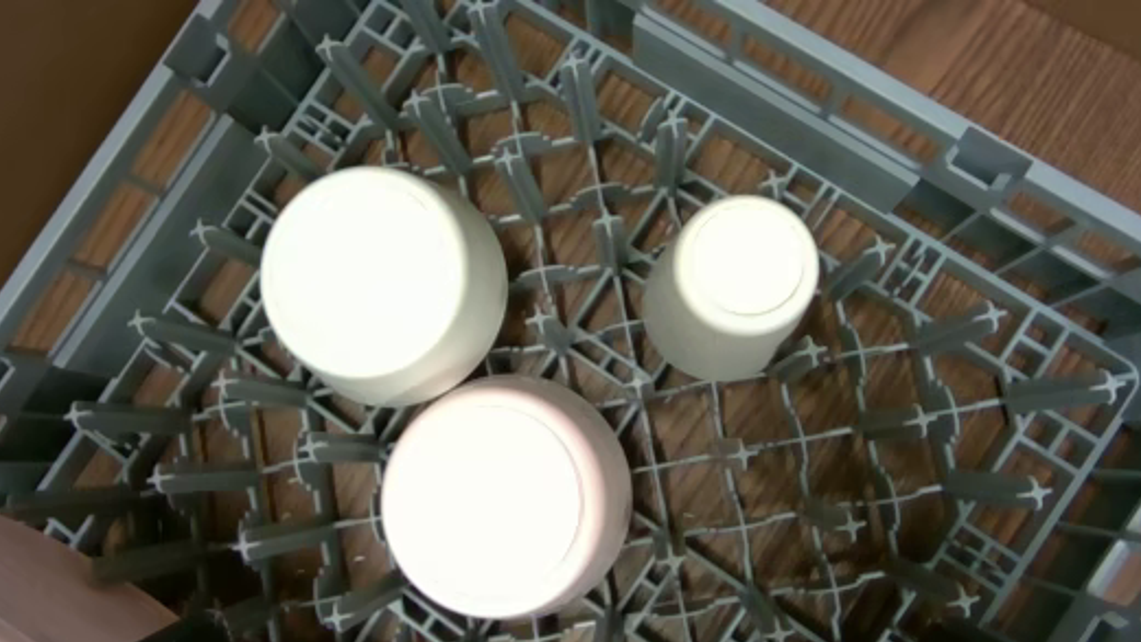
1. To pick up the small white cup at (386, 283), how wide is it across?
11.2 cm
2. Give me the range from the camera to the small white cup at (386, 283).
31.8 cm
